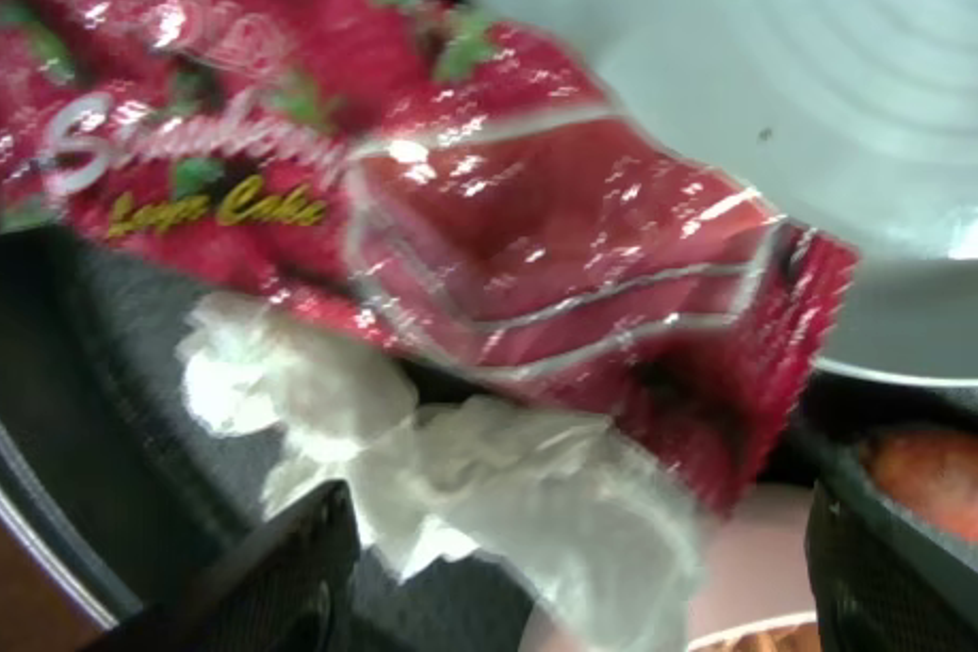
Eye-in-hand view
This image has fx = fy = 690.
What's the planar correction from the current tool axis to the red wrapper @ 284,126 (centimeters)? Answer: You'd move 4.2 cm left and 4.7 cm up.
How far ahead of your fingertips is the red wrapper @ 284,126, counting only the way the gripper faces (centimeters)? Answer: Looks like 2.6 cm.
